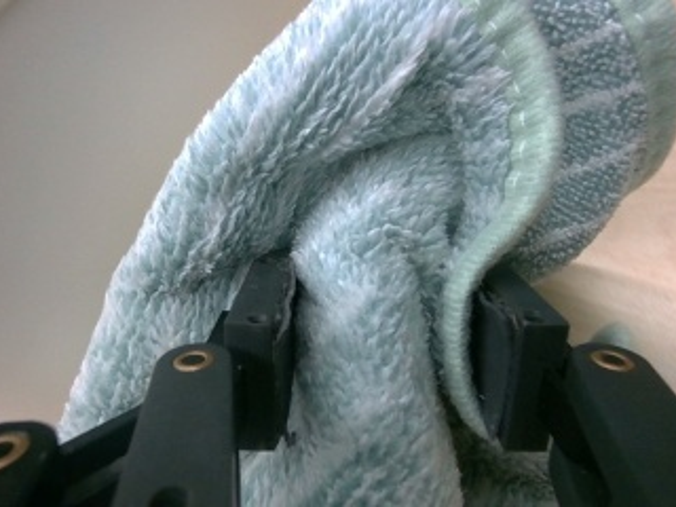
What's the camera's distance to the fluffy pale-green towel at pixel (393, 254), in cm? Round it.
8 cm
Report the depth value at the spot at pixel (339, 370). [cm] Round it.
8 cm
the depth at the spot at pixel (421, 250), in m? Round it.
0.08 m
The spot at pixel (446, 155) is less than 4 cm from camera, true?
no
